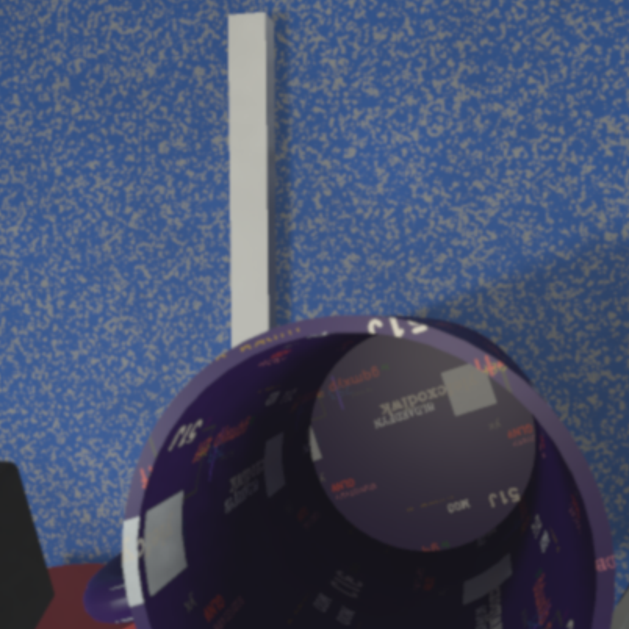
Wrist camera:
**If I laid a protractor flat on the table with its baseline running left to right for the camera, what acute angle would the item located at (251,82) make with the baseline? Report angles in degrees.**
Roughly 90°

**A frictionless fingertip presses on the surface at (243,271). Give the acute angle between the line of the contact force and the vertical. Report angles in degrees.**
Roughly 0°

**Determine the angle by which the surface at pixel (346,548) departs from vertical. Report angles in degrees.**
Roughly 1°

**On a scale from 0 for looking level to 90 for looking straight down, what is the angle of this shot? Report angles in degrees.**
Roughly 75°

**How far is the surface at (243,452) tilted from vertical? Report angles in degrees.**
Roughly 1°

